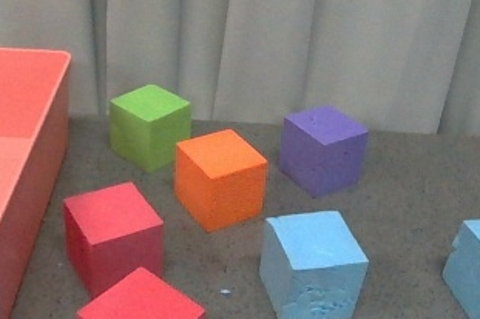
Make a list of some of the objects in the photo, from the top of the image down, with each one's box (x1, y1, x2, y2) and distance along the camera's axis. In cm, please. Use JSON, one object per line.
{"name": "green cube", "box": [110, 85, 191, 171], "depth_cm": 59.4}
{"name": "purple cube", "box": [279, 106, 369, 197], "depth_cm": 57.4}
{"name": "orange cube", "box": [174, 129, 269, 231], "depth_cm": 52.3}
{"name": "red cube", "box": [63, 182, 164, 297], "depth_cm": 45.4}

